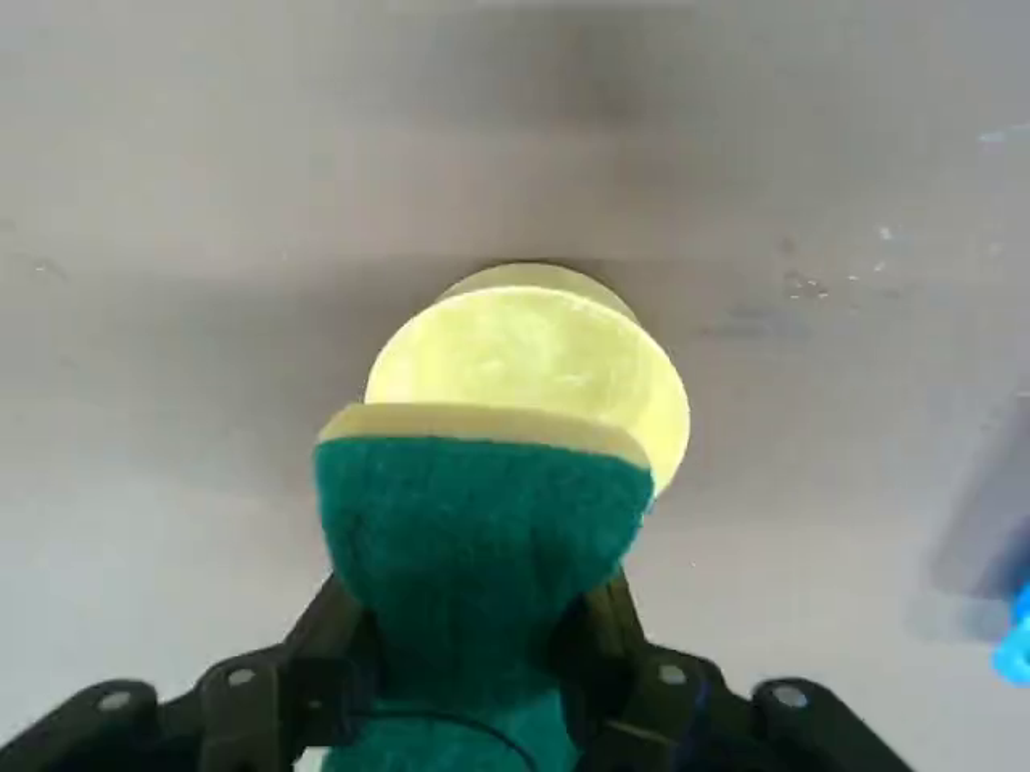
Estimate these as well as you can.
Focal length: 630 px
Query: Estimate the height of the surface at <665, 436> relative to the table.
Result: 0.048 metres
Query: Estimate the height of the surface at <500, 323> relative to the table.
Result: 0.047 metres
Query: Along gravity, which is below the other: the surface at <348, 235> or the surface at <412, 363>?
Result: the surface at <348, 235>
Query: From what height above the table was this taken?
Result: 0.220 metres
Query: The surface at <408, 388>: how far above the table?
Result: 0.045 metres
